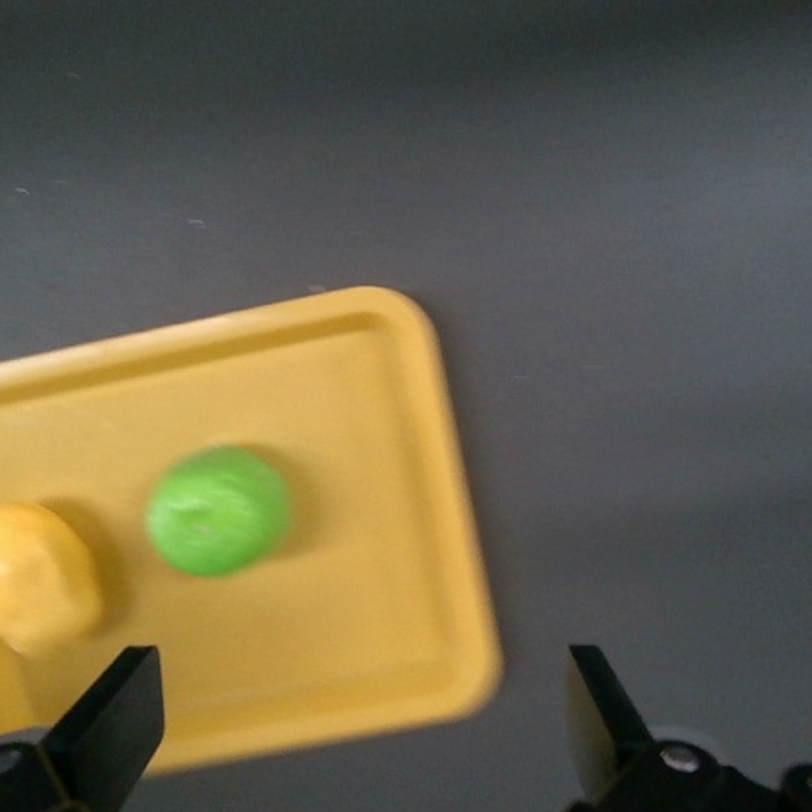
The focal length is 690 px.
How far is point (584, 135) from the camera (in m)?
0.396
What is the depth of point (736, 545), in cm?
43.0
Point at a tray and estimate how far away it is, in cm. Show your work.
Location: (360, 630)
Endpoints: (142, 333), (230, 757)
Size in pixels = √((230 - 142)² + (757 - 333)²) = 433 px
Actual size ≈ 26.1 cm
Distance from the camera = focal length · actual size / size in pixels = 690 · 26.1 / 433 = 41.6 cm
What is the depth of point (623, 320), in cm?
41.1
